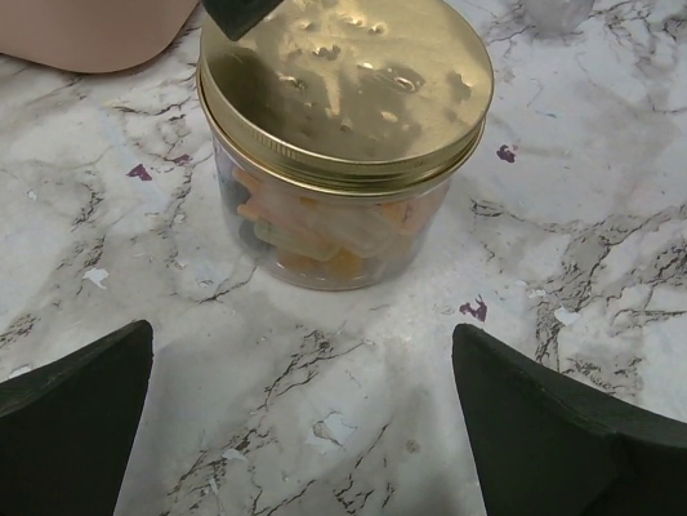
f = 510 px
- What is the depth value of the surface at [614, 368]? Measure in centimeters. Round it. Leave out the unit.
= 18
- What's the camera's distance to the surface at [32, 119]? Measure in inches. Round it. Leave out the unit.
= 8
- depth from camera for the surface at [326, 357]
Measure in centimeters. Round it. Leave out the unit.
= 17
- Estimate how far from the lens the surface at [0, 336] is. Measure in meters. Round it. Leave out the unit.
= 0.16
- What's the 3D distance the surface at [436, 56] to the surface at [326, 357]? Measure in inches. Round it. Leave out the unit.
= 4
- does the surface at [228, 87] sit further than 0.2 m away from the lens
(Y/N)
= N.
